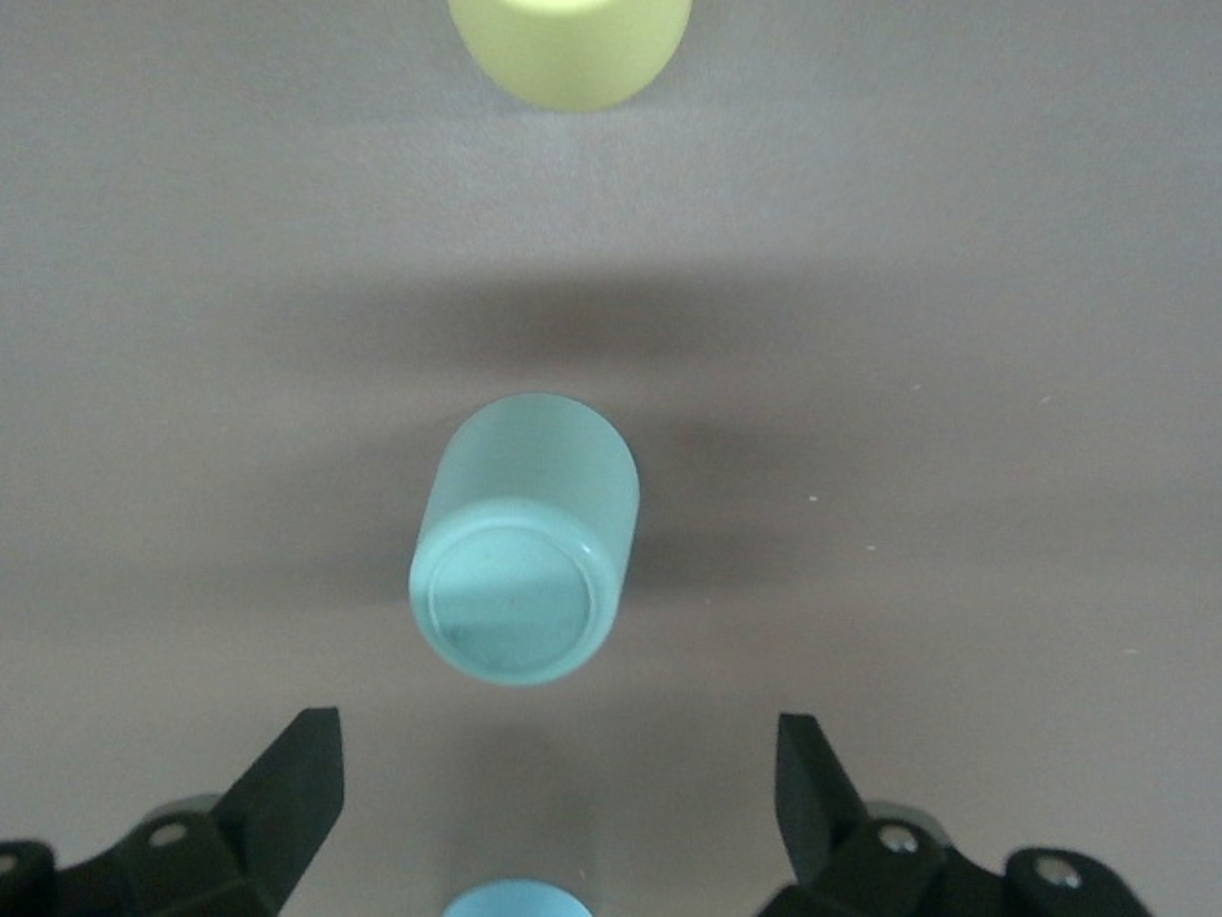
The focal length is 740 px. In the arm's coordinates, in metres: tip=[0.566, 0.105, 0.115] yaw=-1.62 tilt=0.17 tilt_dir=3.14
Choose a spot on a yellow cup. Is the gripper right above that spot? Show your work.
Yellow cup: at (569, 56)
Spot straight below the gripper: (573, 644)
Gap right in the picture ~ 0.002 m
Gap up in the picture ~ 0.150 m
Picture right, in the arm's axes = (cos(yaw), sin(yaw)) = (cos(-1.62), sin(-1.62)) = (-0.049, -0.999)
Picture up, in the arm's axes = (-sin(yaw), cos(yaw)) = (0.999, -0.049)
Move = gap right * picture right + gap up * picture up = 0.002 * (-0.049, -0.999) + 0.150 * (0.999, -0.049) = (0.150, -0.009) m
Goal = tip + move = (0.566, 0.105) + (0.150, -0.009) = (0.716, 0.096) m
Length of the move = sqrt(0.150**2 + (-0.009)**2) = 0.150 m
Lined up (within 0.02 m)? 0.150 >= 0.02, so no
